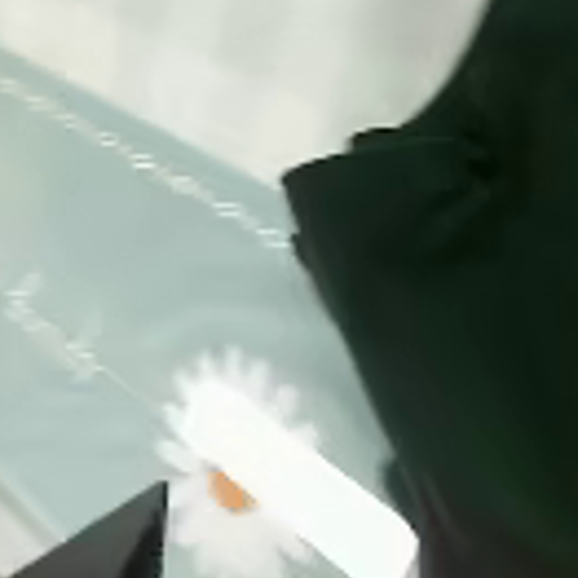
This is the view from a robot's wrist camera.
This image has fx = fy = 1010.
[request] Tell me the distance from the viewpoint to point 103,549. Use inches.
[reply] Depth: 6.1 in.
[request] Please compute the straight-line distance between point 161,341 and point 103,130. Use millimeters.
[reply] About 121 mm, straight-line.
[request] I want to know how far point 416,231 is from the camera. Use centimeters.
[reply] I'd say 38.1 cm.
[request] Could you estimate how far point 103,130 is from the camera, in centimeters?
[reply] 55.1 cm from the camera.
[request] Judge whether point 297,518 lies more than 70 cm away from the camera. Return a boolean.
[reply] false
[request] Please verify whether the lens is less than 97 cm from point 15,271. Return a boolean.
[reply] true
